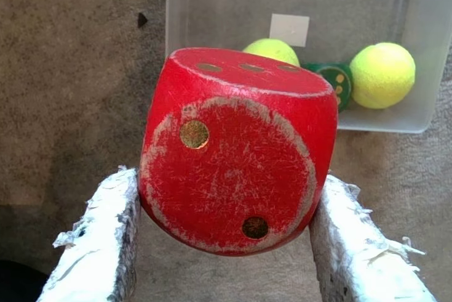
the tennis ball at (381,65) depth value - 38.7 cm
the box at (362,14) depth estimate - 41.9 cm
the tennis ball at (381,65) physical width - 5.8 cm
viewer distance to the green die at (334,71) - 39.3 cm
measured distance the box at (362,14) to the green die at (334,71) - 8.5 cm
